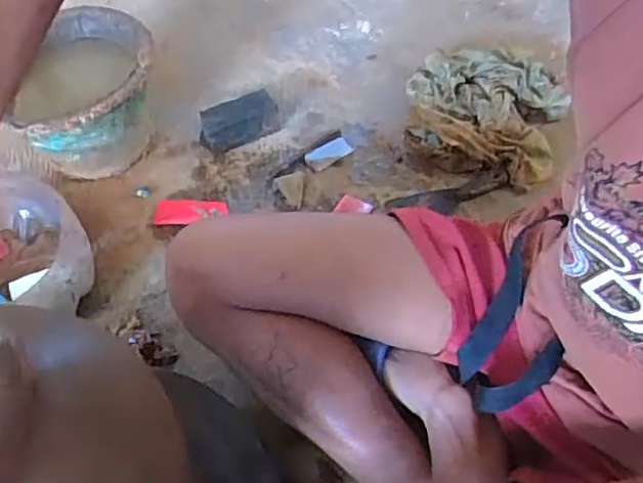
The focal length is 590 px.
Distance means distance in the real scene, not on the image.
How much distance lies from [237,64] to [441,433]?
2.496 feet

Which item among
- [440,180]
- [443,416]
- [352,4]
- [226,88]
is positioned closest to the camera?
[443,416]

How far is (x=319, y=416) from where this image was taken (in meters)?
0.583

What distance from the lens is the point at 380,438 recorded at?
57.7 centimetres

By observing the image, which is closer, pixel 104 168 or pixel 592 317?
pixel 592 317

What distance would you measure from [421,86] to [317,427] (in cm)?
55.6

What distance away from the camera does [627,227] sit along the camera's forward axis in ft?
0.982

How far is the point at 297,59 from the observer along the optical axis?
1.070 m

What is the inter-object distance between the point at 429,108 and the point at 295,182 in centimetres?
22.8

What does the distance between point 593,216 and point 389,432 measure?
0.345 m

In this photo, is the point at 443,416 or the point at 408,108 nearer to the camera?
the point at 443,416

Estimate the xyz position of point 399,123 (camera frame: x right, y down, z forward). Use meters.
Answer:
(0.125, -0.188, 0.946)

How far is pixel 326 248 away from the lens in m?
0.644

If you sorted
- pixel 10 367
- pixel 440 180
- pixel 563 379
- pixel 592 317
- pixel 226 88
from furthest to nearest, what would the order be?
pixel 226 88
pixel 440 180
pixel 563 379
pixel 592 317
pixel 10 367

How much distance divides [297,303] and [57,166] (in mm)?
492

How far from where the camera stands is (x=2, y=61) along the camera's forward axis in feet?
0.816

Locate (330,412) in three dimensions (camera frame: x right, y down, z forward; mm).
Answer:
(8, 167, 579)

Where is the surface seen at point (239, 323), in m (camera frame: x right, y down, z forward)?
(-0.085, 0.085, 0.610)

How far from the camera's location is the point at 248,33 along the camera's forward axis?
1.126 metres

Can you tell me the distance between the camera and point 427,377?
594mm

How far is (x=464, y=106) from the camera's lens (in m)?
0.893

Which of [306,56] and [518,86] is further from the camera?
[306,56]

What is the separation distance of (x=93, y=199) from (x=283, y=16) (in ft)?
1.708
